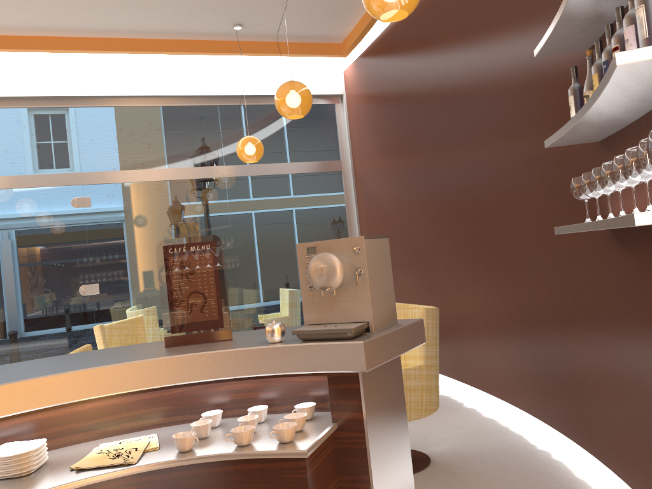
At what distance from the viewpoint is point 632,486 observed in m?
2.75

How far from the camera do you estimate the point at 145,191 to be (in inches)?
262

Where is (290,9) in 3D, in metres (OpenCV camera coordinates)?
(-0.37, -2.46, 5.90)

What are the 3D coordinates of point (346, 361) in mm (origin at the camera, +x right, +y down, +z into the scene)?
(65, 379, 1831)

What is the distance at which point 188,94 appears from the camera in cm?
680

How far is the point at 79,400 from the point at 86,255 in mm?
4995

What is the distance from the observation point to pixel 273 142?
23.6ft

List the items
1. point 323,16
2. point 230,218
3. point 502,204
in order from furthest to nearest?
point 230,218 → point 323,16 → point 502,204

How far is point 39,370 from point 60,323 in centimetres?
483

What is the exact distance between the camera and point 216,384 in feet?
6.93

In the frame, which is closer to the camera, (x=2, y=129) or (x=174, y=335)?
(x=174, y=335)

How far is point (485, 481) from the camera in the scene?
128 inches

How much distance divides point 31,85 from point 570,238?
5.83 metres

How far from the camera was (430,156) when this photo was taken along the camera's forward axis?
17.8 feet

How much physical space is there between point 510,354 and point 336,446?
9.06ft

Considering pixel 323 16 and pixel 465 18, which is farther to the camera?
pixel 323 16

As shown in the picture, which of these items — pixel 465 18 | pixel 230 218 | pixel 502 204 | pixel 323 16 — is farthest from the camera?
pixel 230 218

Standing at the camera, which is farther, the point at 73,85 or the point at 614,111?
the point at 73,85

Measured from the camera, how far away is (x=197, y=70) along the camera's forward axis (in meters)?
6.85

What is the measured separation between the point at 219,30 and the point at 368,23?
1.64 meters

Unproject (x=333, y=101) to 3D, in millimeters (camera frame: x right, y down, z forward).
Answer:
(105, -1892, 7474)

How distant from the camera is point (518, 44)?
366cm

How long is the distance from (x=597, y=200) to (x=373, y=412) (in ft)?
4.57
